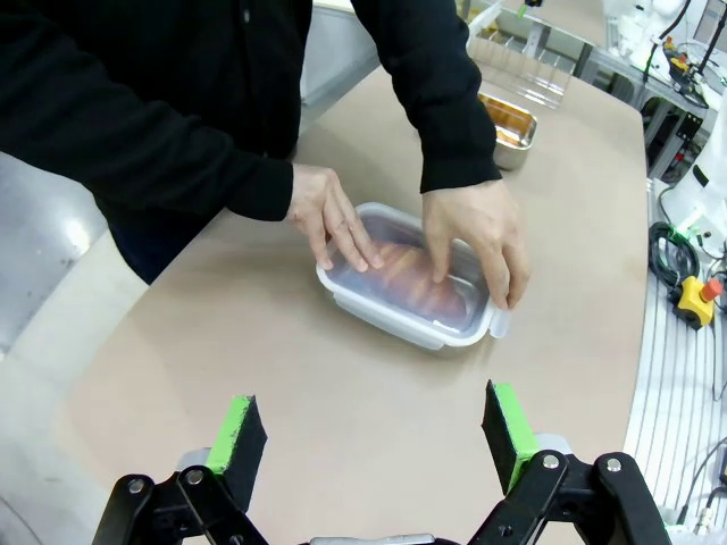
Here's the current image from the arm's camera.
Estimate the camera's range to the croissant @ (419, 287). Reply in plain English.
The camera depth at the croissant @ (419, 287) is 17.8 inches.

What's the camera-distance offset of point (510, 117) beyond point (161, 455)? Reply in plain English.
The depth of point (510, 117) exceeds that of point (161, 455) by 11.8 inches.

How far are point (648, 393) and the croissant @ (419, 287) from each other? Reply in plain English.
Measured in 3D, the distance from point (648, 393) to the croissant @ (419, 287) is 18.8 inches.

What's the depth of point (642, 152) in this frame? Reply in plain English.
Relative to the camera, point (642, 152) sits at a depth of 28.4 inches.

Give me the depth of point (304, 453). Reply in plain English.
Point (304, 453) has a depth from the camera of 14.8 inches.

Please report how much more distance separates the camera from point (648, 393) than from point (46, 162). Reply in plain English.
Point (648, 393) is farther from the camera than point (46, 162) by 11.1 inches.

In this picture, how far from the camera is point (156, 503)? Reply in plain English.
From the lens, point (156, 503) is about 3.4 inches away.

